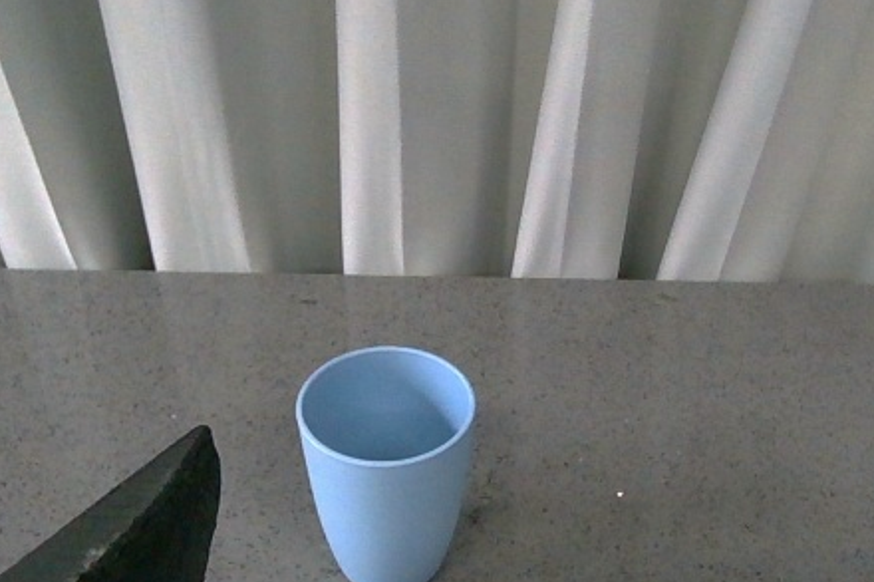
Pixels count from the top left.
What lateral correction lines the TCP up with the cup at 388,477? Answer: left: 4.1 cm
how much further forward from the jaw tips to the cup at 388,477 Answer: 16.0 cm
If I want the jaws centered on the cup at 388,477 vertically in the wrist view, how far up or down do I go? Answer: down: 15.4 cm
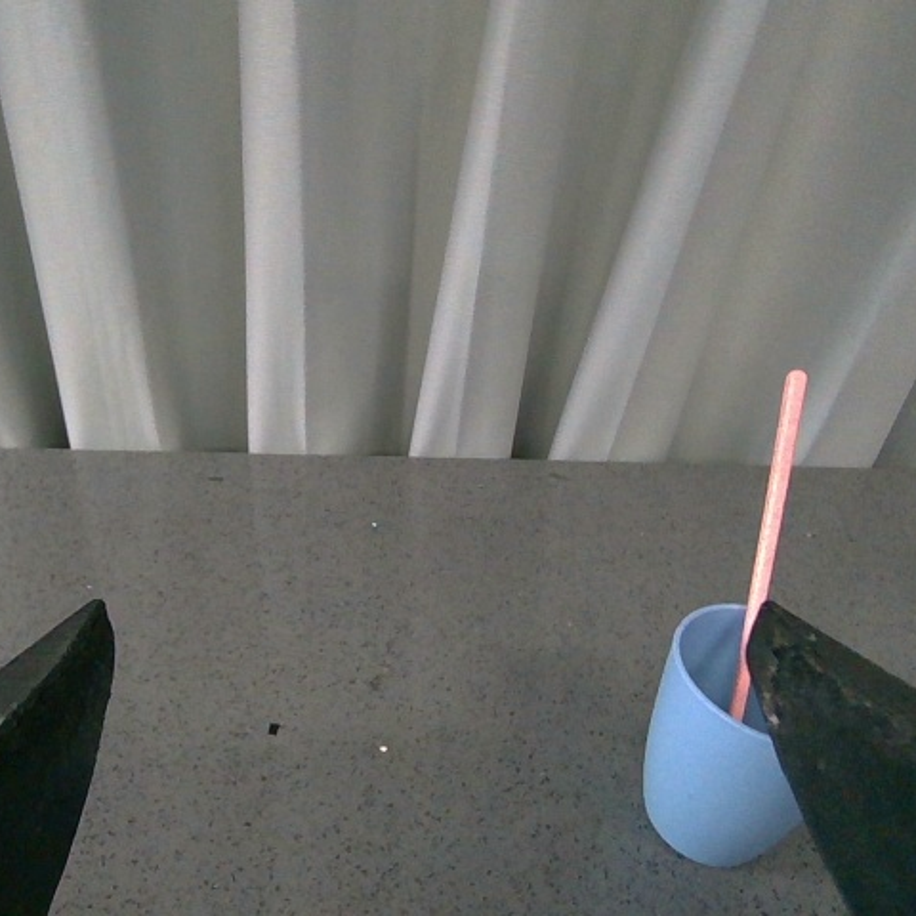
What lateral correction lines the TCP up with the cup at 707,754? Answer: right: 13.3 cm
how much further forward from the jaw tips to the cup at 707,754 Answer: 12.7 cm
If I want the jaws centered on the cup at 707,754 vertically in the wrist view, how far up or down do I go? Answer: down: 18.0 cm
